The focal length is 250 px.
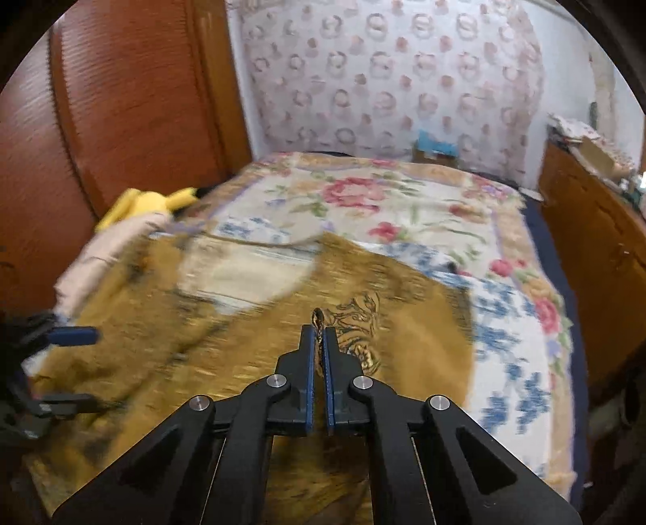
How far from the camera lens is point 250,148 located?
6.784ft

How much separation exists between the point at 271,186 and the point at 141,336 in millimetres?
938

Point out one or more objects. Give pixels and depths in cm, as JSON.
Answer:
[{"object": "bed", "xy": [404, 194], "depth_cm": 90.0}]

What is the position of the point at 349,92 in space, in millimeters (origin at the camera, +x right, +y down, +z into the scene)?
(234, -1275, 1491)

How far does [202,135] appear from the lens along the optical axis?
1007 millimetres

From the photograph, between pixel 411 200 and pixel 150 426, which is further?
pixel 411 200

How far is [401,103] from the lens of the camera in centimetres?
141.7

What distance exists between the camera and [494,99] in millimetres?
1065

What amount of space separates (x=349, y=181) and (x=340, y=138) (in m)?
0.988

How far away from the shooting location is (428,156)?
4.622ft

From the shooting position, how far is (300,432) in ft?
0.198

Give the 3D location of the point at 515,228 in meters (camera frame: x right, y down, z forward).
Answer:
(0.729, -0.141, 0.692)

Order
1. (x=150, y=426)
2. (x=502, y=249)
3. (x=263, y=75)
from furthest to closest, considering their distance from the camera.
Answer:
(x=263, y=75) → (x=502, y=249) → (x=150, y=426)

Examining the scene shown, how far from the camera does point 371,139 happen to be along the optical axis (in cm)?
168.9

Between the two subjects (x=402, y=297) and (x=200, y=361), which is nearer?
(x=200, y=361)

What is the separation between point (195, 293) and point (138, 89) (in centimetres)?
99.8

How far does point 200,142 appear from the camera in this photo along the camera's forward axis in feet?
3.335

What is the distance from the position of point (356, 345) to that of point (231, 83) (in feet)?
7.215
